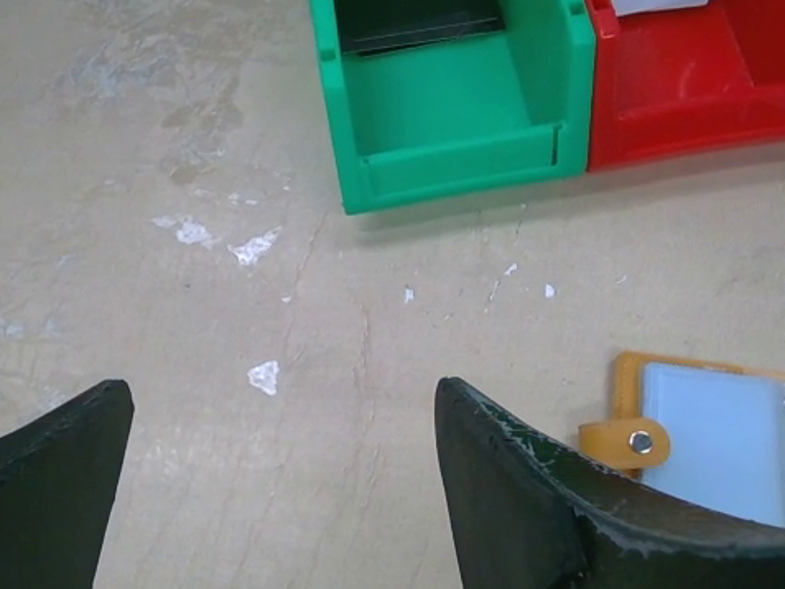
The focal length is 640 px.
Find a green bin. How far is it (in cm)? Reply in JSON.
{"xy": [478, 112], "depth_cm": 35.6}
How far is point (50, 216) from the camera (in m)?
0.368
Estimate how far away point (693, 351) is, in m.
0.311
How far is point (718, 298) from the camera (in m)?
0.316
